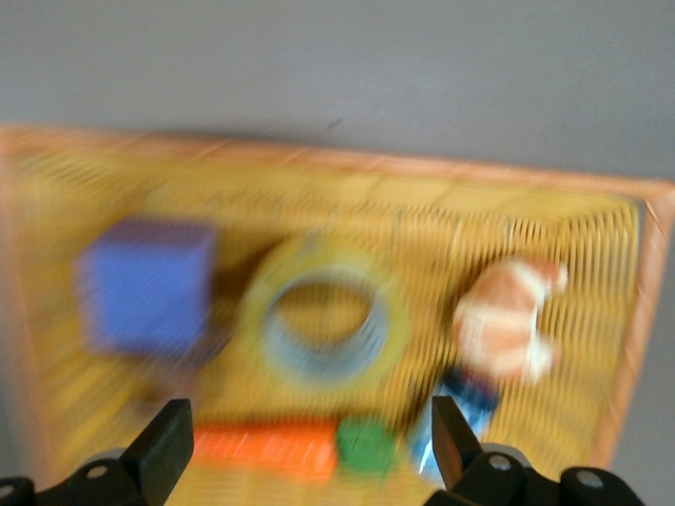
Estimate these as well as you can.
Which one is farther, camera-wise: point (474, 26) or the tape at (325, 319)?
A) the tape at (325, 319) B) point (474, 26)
A) the tape at (325, 319)
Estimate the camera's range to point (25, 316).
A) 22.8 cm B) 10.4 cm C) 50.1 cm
A) 22.8 cm
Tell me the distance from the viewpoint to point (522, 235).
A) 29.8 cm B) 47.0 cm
A) 29.8 cm
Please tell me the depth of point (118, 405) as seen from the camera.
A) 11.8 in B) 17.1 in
A) 11.8 in
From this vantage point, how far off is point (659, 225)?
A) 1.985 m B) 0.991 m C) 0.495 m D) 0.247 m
D) 0.247 m
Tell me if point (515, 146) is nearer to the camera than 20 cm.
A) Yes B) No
B) No
